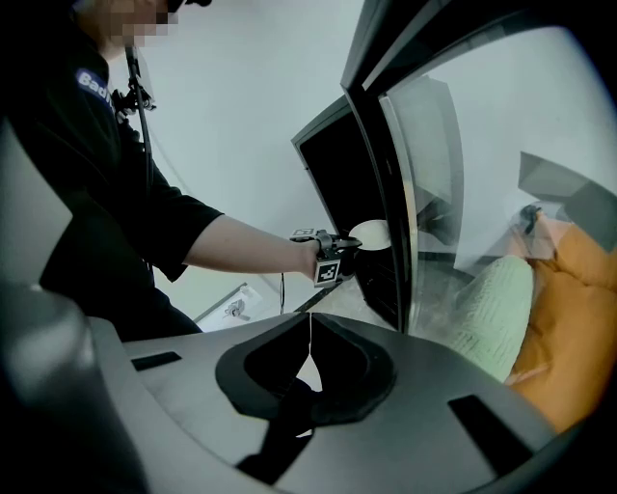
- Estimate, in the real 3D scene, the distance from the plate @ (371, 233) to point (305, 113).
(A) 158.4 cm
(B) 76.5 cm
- (B)
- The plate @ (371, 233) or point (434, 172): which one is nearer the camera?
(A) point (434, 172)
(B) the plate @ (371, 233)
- (A)
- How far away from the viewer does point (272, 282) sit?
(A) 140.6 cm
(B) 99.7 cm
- (B)
